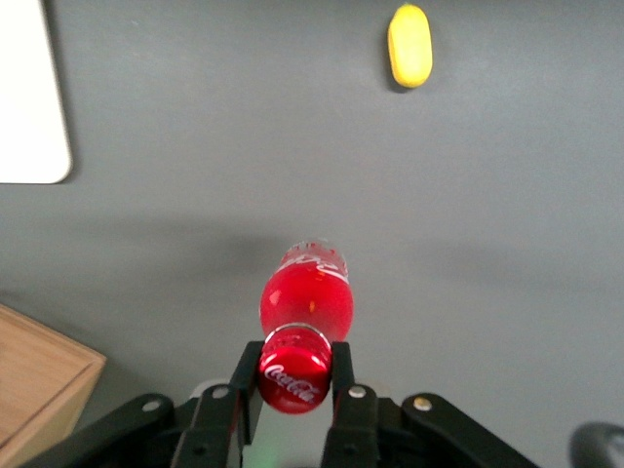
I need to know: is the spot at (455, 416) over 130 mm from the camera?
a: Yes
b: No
b
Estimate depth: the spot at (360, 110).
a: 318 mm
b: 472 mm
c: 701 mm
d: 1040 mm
b
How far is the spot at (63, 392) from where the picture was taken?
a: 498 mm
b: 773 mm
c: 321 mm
a
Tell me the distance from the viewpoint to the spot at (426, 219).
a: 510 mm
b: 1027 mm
a
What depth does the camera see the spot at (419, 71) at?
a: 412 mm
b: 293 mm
a
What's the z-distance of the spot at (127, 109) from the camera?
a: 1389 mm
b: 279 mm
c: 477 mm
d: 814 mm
c
